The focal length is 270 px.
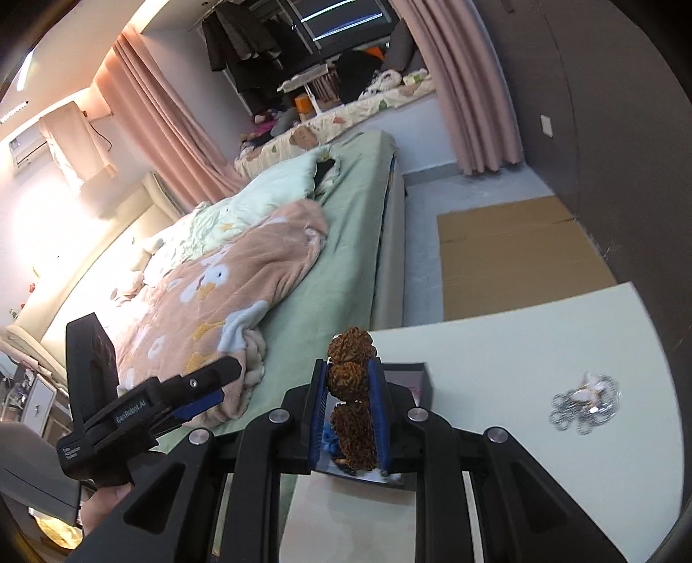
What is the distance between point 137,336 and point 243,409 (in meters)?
0.69

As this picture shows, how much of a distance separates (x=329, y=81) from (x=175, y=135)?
1345 mm

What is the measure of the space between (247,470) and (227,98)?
9.237ft

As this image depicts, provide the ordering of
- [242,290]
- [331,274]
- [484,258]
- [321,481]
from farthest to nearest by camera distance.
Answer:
[484,258] > [331,274] > [242,290] > [321,481]

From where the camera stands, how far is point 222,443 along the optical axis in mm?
72

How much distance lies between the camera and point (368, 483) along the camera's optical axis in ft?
0.60

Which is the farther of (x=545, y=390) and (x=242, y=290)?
(x=242, y=290)

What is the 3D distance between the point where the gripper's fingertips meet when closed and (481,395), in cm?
19.0

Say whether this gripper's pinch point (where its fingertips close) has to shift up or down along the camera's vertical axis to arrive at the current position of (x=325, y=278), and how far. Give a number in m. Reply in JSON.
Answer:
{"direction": "up", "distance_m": 0.074}

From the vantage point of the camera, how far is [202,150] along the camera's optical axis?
5.186 feet

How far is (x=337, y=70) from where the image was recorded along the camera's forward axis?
1361mm

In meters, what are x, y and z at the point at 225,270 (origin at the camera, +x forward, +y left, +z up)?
(0.534, 0.261, 0.058)

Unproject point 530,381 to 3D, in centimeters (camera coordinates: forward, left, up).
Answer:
(21.9, -19.3, -8.8)

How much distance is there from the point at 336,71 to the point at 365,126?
1.864 ft

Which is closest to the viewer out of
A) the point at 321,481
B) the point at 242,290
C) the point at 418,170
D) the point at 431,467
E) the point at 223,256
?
the point at 431,467

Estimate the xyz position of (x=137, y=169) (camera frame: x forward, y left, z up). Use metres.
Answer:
(1.640, 1.895, 1.158)

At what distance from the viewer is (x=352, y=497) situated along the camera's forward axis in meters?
0.22

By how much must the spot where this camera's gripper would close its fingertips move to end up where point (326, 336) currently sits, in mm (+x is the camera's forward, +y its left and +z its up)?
(282, 32, -24)

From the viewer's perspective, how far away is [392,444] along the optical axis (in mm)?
70

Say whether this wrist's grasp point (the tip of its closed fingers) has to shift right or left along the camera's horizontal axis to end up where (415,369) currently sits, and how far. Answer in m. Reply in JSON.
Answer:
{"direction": "right", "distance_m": 0.064}

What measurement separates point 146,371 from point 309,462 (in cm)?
57.3

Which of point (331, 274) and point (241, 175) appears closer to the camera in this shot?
point (331, 274)

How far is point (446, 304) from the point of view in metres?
0.90

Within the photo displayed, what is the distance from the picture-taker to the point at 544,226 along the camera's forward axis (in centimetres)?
89.9

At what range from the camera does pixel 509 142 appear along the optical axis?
1139 millimetres

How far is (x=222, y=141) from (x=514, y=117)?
7.008ft

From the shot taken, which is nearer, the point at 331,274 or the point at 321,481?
the point at 321,481
